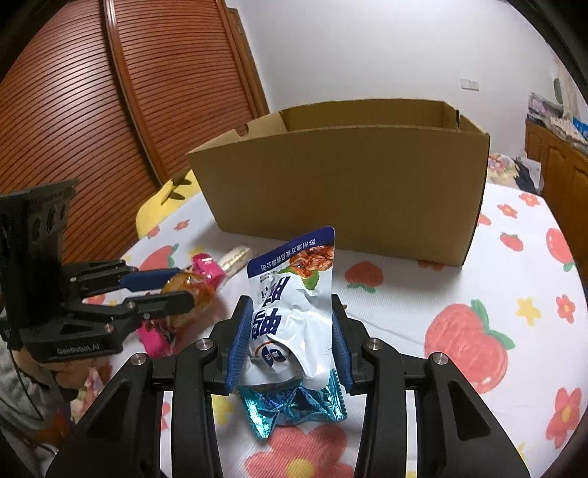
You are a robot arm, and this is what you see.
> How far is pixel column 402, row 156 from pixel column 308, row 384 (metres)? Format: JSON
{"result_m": 0.148}
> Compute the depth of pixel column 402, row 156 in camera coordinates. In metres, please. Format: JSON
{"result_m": 0.134}
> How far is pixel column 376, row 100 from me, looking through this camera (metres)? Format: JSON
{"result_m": 0.288}
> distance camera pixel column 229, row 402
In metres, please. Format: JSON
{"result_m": 0.129}
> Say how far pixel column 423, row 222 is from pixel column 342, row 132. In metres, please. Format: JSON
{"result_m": 0.095}
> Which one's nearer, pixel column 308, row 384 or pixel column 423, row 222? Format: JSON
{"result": "pixel column 308, row 384"}
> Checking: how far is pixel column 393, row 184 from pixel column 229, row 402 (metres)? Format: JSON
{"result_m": 0.200}
